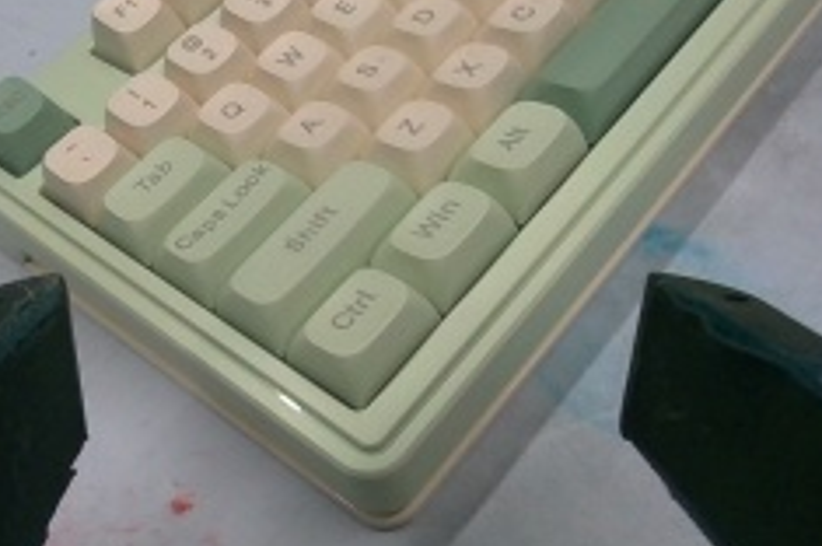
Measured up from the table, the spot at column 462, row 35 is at 27 millimetres.
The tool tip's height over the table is 45 millimetres.
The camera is 132 millimetres above the table.
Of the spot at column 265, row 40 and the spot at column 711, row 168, the spot at column 265, row 40 is higher.
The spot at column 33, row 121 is 36 millimetres above the table.
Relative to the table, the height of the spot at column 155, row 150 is 32 millimetres.
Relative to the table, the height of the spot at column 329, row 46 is 30 millimetres.
